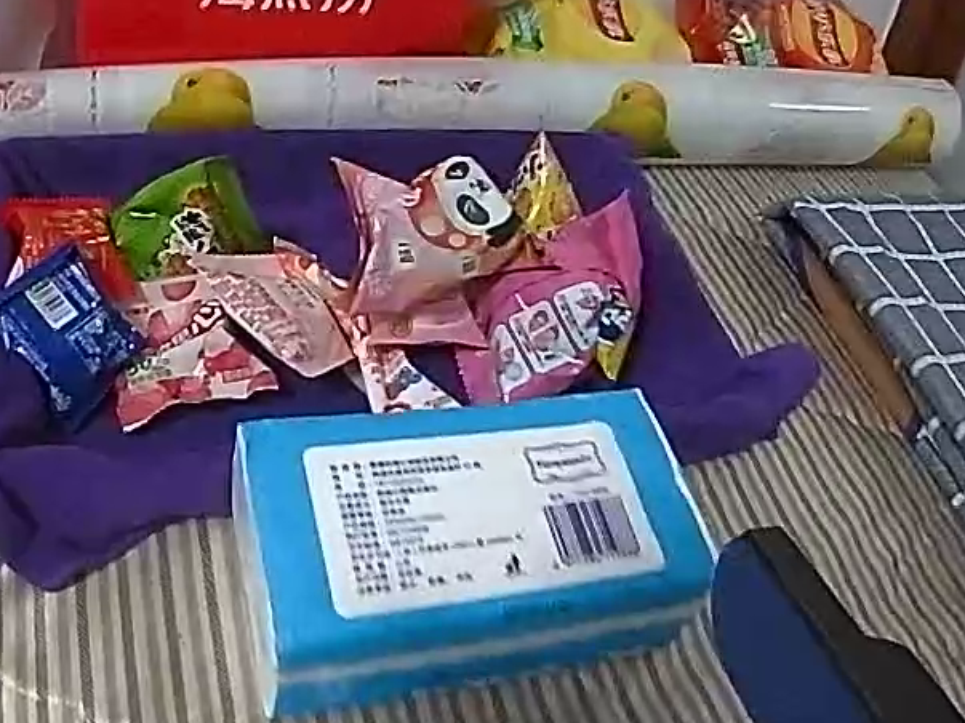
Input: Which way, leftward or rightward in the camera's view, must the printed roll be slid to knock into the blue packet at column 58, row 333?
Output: leftward
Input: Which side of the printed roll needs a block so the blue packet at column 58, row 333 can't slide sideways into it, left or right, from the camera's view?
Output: left
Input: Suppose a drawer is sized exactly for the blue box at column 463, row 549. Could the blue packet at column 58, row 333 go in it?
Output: yes
